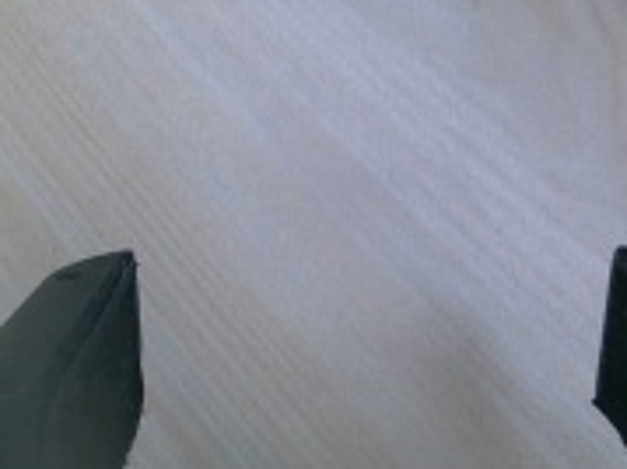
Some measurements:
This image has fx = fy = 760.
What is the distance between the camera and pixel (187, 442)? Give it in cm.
15.8 centimeters.
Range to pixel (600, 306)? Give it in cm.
15.6 centimeters.
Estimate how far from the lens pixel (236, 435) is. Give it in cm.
15.7 centimeters.
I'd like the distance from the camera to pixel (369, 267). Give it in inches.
6.3 inches.
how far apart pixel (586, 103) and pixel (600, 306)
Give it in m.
0.043 meters.
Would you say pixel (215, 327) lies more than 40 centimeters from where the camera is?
No.
